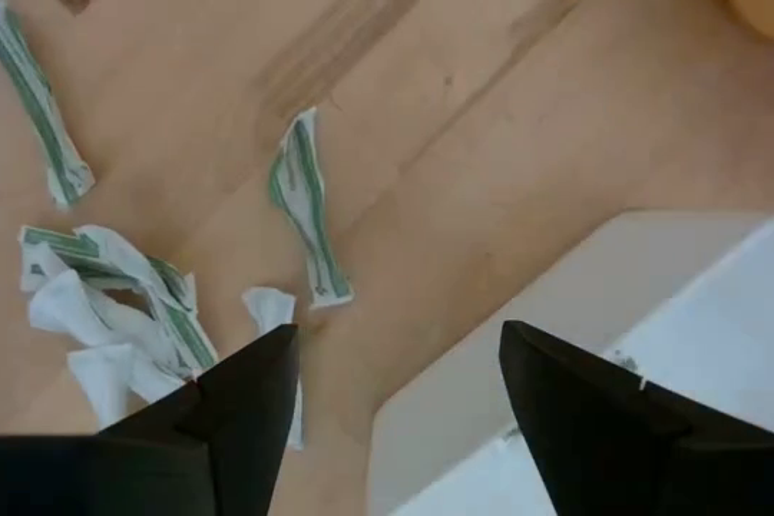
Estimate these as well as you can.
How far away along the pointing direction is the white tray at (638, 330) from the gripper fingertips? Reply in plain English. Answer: Only counting the approach direction, the white tray at (638, 330) is forward of the fingertip plane by 1.0 in.
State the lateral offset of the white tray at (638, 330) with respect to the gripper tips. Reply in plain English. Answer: In the left-right direction, the white tray at (638, 330) is displaced from the claw by 3.0 in to the right.
